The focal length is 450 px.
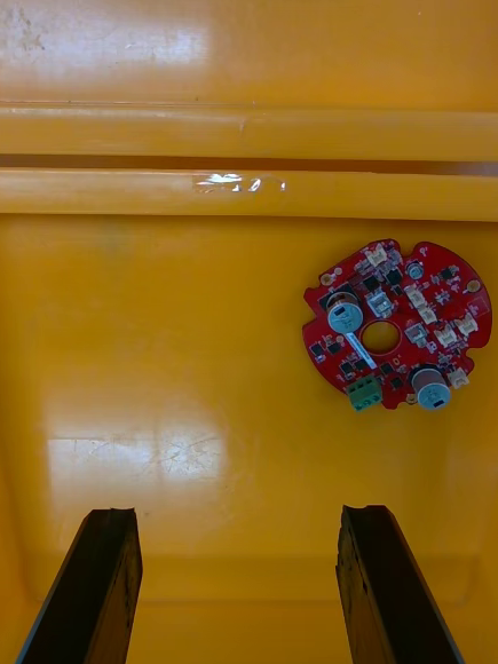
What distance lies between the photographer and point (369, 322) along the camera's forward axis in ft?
0.736

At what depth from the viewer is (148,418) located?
256 mm

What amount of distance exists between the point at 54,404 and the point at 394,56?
0.800ft

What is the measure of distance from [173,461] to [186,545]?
65 mm

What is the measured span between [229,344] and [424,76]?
0.507 ft

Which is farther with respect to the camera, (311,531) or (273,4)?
(311,531)

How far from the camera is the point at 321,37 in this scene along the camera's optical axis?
0.606 ft

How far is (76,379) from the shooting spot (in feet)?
0.809

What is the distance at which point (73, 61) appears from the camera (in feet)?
0.613

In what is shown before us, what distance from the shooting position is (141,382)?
0.812 ft

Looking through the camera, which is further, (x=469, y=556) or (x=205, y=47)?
(x=469, y=556)

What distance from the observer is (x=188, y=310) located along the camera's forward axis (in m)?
0.232

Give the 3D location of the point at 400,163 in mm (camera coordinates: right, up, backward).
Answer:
(50, 56, -147)

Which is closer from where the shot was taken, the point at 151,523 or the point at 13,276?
the point at 13,276

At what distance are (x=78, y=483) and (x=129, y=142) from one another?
213 millimetres

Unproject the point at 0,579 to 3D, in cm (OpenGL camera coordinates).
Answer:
(-15.5, -15.4, -28.2)

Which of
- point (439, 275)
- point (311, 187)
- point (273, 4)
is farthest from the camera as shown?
point (439, 275)

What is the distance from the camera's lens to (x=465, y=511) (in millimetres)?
286

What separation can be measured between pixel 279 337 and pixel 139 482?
0.412 feet

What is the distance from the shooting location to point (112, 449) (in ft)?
0.867

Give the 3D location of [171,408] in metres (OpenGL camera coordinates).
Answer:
(-0.044, -0.042, -0.254)

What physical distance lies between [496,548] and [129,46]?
13.59 inches

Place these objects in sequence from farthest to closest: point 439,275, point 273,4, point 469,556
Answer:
1. point 469,556
2. point 439,275
3. point 273,4
